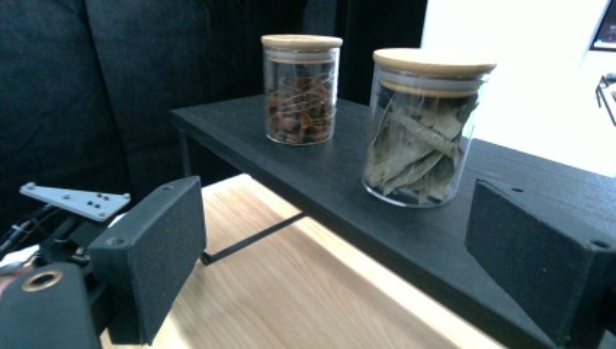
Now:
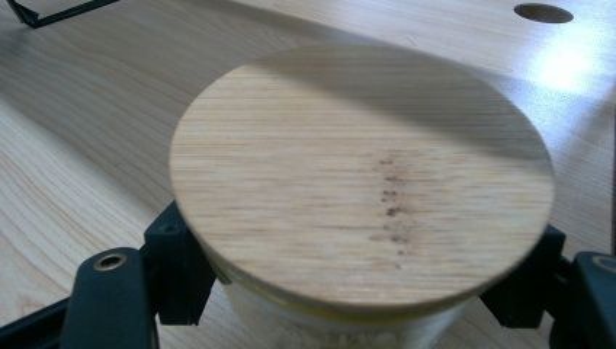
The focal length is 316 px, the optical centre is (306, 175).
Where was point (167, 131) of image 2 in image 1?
out of view
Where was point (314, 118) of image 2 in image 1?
out of view
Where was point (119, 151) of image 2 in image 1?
out of view
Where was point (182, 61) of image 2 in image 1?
[304, 332]
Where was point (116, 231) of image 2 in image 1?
out of view
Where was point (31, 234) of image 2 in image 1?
out of view
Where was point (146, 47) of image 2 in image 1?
[278, 306]
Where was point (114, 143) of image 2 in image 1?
out of view
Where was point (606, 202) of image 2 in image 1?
out of view
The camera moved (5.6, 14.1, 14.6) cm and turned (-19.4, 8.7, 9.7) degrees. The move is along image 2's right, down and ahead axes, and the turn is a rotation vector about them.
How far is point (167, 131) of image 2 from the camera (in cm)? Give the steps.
In image 1: out of view, so can't triangulate
Depth by eye ≈ 18.9 cm
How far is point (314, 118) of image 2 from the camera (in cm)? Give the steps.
In image 1: out of view, so can't triangulate
Depth by eye ≈ 5.2 cm
